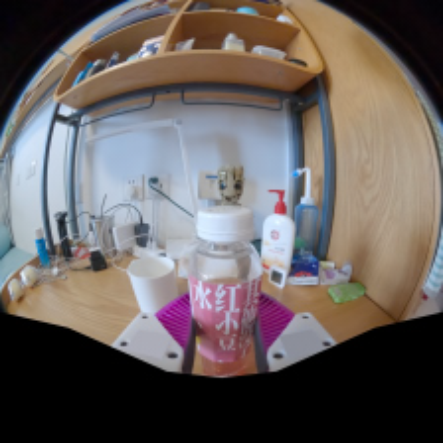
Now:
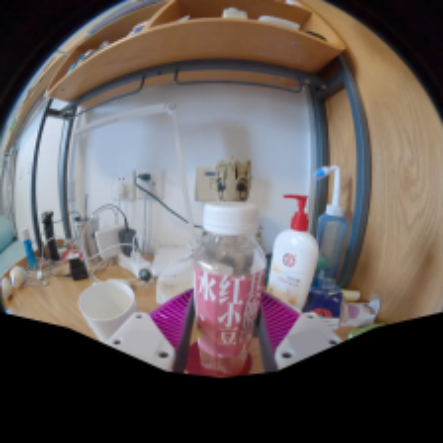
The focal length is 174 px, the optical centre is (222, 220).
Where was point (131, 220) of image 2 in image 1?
[141, 217]
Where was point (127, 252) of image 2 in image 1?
[143, 243]
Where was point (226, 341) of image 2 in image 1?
moved
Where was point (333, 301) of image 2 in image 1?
[312, 267]
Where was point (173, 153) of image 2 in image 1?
[177, 159]
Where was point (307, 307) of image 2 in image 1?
[291, 272]
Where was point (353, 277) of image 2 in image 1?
[327, 252]
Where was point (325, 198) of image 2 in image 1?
[301, 193]
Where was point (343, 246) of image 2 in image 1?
[316, 227]
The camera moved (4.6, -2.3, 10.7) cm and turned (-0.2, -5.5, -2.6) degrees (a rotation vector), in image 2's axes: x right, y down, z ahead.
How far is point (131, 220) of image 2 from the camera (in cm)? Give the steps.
Match in image 1: (141, 217)
Lens distortion: too large to triangulate
Estimated depth ≈ 46.2 cm
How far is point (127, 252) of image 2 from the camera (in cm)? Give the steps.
Match in image 1: (143, 243)
Lens distortion: too large to triangulate
Estimated depth ≈ 37.4 cm
